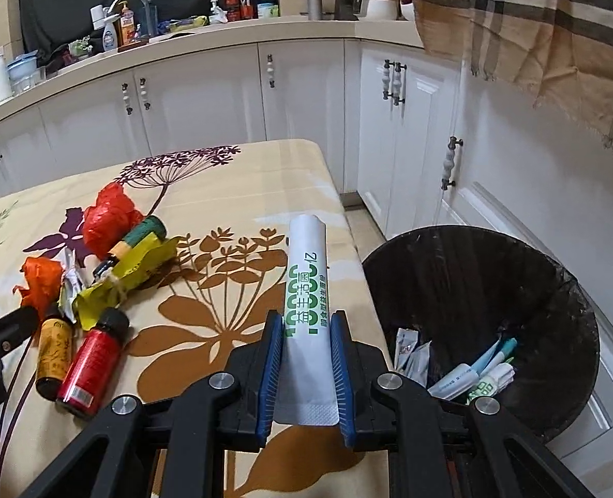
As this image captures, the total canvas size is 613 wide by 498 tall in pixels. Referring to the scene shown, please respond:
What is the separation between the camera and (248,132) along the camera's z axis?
110.6cm

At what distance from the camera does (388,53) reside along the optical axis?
770 millimetres

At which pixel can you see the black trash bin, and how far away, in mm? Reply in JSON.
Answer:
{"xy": [560, 291], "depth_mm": 285}

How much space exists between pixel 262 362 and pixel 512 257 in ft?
1.230

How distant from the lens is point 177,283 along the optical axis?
0.214 meters

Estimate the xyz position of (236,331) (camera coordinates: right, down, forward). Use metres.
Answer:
(-0.042, 0.049, 0.182)

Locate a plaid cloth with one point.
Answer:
(565, 12)

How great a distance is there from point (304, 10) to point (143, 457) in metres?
1.717

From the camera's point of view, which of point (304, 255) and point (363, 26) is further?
point (363, 26)

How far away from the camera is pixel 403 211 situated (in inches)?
36.13

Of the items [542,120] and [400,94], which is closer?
[542,120]

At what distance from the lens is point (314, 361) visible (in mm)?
110

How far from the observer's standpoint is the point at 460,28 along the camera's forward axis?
0.401 metres

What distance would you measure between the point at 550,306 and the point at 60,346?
18.58 inches

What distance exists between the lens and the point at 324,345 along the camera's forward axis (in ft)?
0.377

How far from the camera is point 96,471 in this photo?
46 millimetres

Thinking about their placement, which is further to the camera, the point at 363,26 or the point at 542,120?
the point at 363,26

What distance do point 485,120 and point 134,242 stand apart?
567 millimetres

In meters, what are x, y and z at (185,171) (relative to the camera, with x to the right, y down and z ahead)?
(-0.145, -0.092, 0.356)
